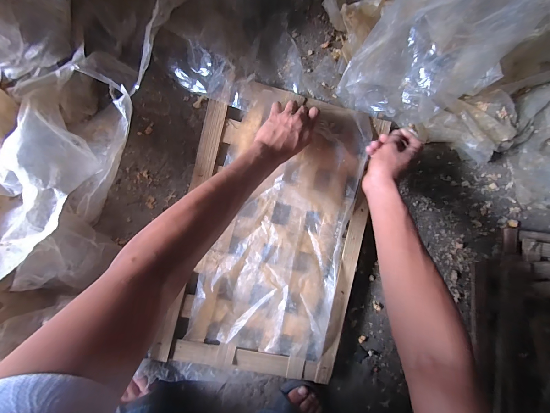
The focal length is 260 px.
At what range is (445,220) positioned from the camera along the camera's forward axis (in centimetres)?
56.7

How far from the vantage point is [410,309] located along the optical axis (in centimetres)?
30.4

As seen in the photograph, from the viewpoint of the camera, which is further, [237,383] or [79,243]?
[237,383]

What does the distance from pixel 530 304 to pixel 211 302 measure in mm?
592

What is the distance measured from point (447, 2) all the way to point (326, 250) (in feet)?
1.560

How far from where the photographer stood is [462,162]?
0.555m

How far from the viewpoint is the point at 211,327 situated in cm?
48.9

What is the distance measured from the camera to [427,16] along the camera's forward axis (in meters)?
0.434

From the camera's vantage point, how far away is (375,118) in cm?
51.6

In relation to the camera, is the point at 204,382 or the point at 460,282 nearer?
the point at 204,382

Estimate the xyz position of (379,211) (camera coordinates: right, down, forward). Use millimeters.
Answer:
(160, 7, 390)

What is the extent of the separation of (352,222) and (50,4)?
568 millimetres

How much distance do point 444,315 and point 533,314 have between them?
35.5 centimetres

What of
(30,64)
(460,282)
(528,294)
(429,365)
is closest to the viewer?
(429,365)

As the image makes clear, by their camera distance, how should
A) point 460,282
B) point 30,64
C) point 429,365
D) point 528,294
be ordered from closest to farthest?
1. point 429,365
2. point 30,64
3. point 528,294
4. point 460,282

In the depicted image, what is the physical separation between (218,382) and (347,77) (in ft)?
2.078

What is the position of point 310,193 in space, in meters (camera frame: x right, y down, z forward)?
(0.068, -0.024, 0.497)

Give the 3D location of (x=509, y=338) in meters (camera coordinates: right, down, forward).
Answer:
(0.457, 0.257, 0.500)

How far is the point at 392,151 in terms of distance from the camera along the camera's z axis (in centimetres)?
41.5

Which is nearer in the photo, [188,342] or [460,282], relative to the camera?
[188,342]

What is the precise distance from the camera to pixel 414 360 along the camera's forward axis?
28.0 centimetres

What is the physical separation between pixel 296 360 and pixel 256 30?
0.640 meters

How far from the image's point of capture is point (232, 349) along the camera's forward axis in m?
0.489
